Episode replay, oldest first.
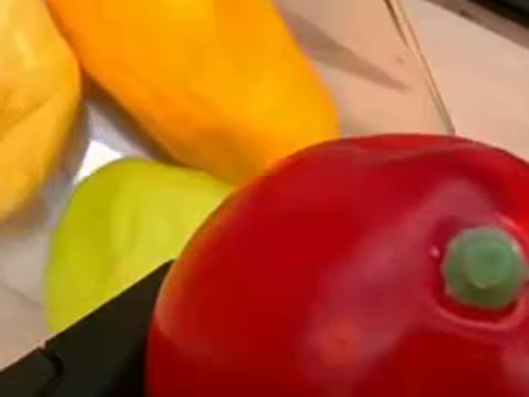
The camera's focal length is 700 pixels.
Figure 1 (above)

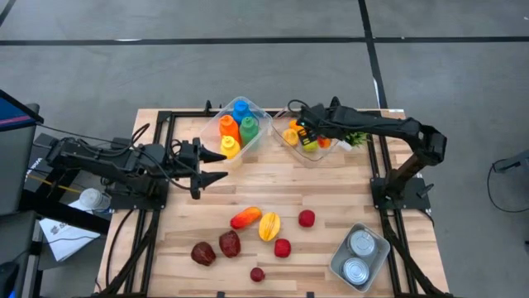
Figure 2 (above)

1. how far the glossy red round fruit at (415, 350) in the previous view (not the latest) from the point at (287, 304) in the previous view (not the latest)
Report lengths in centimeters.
1.2 cm.
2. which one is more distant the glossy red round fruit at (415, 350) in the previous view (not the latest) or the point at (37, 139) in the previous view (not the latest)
The point at (37, 139) in the previous view (not the latest).
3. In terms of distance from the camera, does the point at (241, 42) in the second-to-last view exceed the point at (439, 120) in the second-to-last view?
No.
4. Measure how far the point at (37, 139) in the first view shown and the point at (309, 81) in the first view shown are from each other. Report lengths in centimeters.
8.2 cm.
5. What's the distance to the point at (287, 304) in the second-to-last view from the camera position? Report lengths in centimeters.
6.4 cm.
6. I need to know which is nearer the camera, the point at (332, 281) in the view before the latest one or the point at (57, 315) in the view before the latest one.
The point at (332, 281) in the view before the latest one.
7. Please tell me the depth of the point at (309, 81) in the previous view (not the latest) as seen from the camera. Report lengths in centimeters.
21.6 cm.
